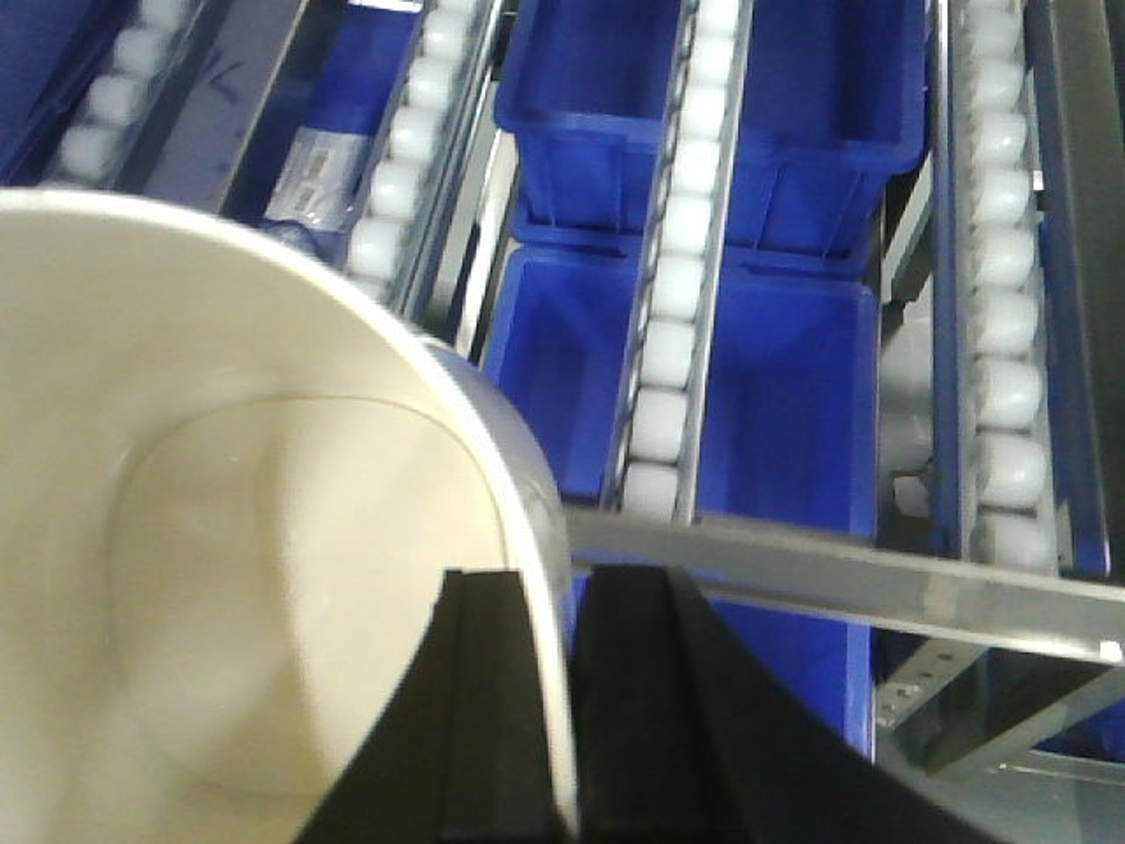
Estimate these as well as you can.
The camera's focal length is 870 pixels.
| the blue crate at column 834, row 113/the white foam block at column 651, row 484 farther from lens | the blue crate |
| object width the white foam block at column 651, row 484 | 2.4cm |
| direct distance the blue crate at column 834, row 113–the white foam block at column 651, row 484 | 63.2cm |
